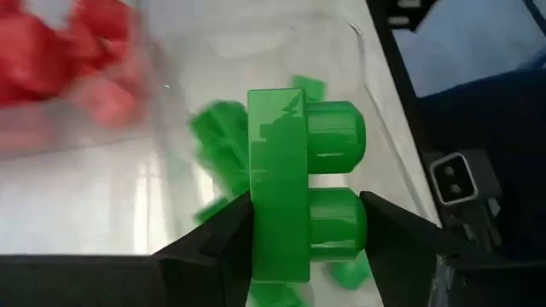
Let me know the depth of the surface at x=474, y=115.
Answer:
Roughly 0.370 metres from the viewpoint.
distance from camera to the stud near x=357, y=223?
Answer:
The depth is 0.089 metres.
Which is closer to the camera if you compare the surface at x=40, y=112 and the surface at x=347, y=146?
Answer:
It looks like the surface at x=347, y=146 is nearer.
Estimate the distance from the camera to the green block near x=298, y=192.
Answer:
About 0.088 metres.
